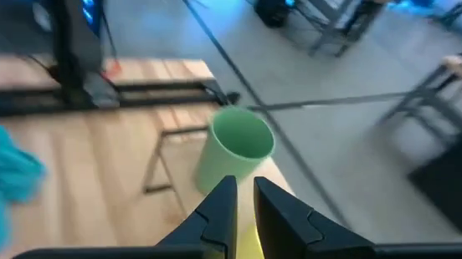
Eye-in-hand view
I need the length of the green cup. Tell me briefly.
Taking its longest dimension, the green cup measures about 0.129 m.
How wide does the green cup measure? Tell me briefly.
A gripper closing on the green cup needs an opening of about 0.077 m.
